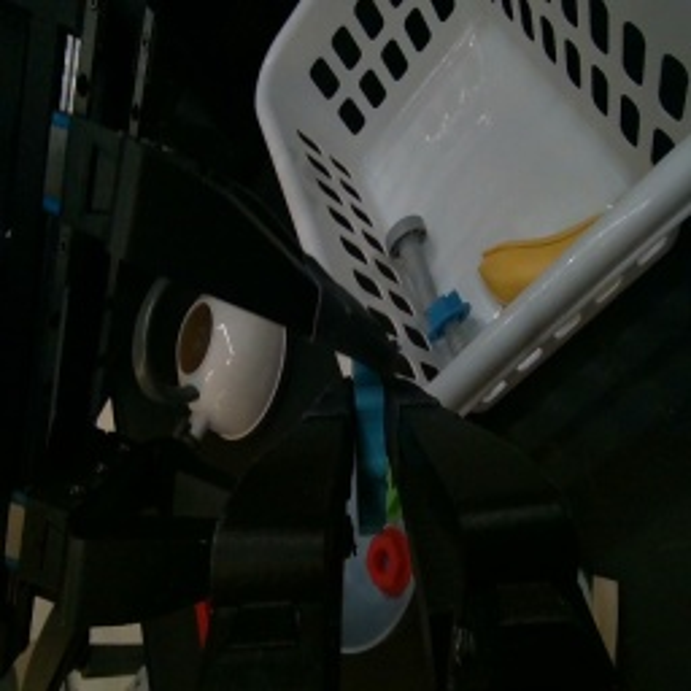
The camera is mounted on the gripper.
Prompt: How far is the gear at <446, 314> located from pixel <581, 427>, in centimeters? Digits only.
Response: 9.6

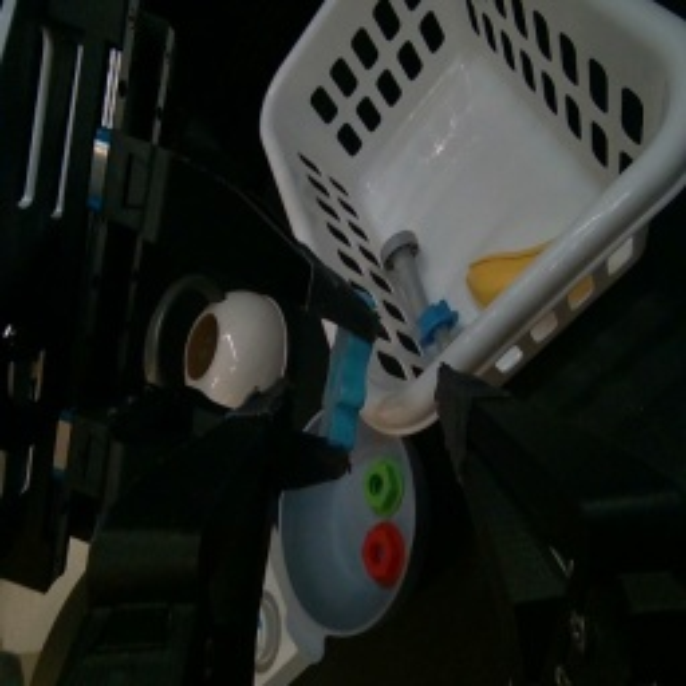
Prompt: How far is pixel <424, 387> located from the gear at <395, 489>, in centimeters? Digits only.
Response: 12.6

